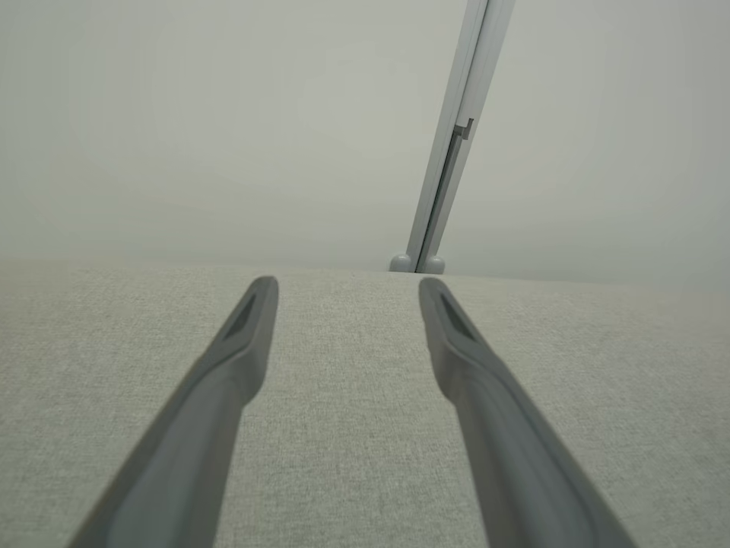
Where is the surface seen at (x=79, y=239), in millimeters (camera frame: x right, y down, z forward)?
(-488, -59, 613)

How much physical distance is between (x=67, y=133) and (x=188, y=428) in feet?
2.18

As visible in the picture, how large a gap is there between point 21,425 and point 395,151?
22.06 inches

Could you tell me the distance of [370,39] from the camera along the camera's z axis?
0.52 meters

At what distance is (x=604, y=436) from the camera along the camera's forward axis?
0.25 metres

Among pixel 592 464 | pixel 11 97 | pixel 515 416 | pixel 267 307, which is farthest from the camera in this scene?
pixel 11 97

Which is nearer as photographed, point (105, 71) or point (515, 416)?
point (515, 416)

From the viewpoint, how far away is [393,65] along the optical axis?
0.54 meters

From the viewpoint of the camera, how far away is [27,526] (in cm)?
15.7

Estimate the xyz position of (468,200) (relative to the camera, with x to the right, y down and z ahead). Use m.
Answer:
(0.188, -0.134, 0.679)

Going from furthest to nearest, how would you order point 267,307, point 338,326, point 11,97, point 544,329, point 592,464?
point 11,97
point 544,329
point 338,326
point 592,464
point 267,307

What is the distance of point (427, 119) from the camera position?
0.59 m

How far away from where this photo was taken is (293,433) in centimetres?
21.6

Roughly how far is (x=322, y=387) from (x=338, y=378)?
0.53 inches

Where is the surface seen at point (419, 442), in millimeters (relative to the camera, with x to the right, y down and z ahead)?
(32, 101, 223)

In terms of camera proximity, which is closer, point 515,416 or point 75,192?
point 515,416

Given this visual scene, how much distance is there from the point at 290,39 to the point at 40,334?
46.7 cm

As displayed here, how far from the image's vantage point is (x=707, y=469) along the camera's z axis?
238 mm

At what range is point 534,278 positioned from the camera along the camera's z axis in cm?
79.2

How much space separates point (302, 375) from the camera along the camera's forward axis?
0.833ft

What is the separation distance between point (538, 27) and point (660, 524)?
618 mm

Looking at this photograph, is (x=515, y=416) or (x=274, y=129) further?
(x=274, y=129)

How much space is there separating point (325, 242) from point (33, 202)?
1.572 feet
